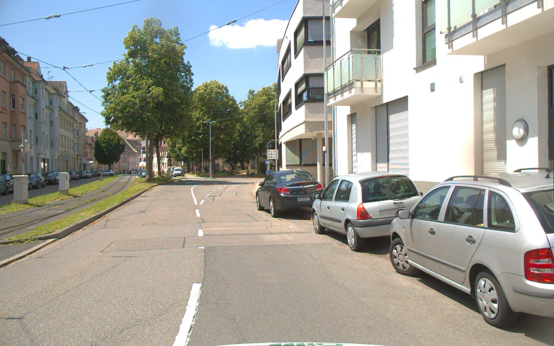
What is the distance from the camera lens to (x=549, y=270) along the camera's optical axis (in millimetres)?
4091

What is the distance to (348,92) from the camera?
15.7 metres

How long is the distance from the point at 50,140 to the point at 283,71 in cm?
5208

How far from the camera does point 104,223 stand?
15.2m

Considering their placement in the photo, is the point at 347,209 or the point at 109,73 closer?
the point at 347,209

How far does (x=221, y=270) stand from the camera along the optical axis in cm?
743

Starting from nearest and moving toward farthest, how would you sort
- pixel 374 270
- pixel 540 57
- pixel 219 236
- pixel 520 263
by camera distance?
pixel 520 263 → pixel 374 270 → pixel 540 57 → pixel 219 236

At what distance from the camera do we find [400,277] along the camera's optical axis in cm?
710

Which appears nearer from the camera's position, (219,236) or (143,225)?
(219,236)

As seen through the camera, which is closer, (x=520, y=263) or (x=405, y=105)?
(x=520, y=263)

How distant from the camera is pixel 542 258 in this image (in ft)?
13.4

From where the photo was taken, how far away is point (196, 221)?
14610 millimetres

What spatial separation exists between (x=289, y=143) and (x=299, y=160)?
10.6 feet

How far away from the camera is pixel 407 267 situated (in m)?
7.14

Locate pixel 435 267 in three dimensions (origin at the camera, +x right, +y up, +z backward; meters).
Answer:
(2.00, -1.20, -6.07)

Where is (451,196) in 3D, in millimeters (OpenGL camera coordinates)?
(2095, -313, -5733)

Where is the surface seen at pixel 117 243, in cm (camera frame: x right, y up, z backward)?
(-368, -157, -1044)

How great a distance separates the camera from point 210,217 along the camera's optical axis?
618 inches

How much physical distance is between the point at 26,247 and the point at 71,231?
2.75m

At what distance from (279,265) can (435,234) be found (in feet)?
9.16

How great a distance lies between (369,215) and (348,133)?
33.7 ft

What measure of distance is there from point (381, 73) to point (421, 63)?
2.28 m

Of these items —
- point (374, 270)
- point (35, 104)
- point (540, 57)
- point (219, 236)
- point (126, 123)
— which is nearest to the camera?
point (374, 270)
